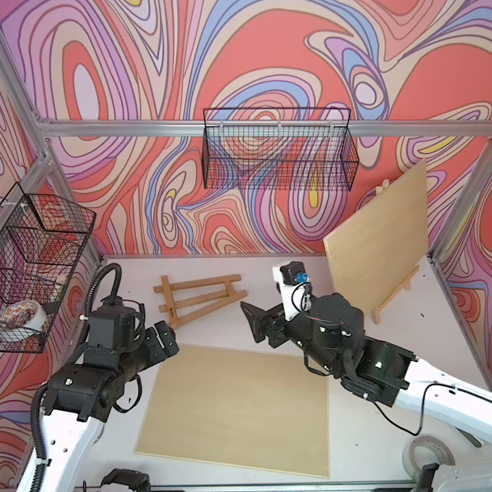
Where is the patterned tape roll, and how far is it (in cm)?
(31, 313), 72.8 cm
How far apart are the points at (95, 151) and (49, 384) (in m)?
0.725
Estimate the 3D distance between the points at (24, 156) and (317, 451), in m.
1.004
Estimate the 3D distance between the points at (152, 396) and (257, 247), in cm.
60.5
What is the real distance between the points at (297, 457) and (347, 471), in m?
0.114
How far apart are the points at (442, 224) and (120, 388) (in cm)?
111.7
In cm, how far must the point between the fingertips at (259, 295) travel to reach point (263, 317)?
9.9
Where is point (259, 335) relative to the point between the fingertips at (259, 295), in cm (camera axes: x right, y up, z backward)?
-0.2, -6.5, 7.6
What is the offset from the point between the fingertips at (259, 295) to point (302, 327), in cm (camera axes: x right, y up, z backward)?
6.5, -5.0, 10.4
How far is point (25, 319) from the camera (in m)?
0.725
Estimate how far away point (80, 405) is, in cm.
44.8
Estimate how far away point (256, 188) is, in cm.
108.2
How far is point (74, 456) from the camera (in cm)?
43.0
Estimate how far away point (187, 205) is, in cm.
110.7
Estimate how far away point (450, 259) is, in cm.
119.2
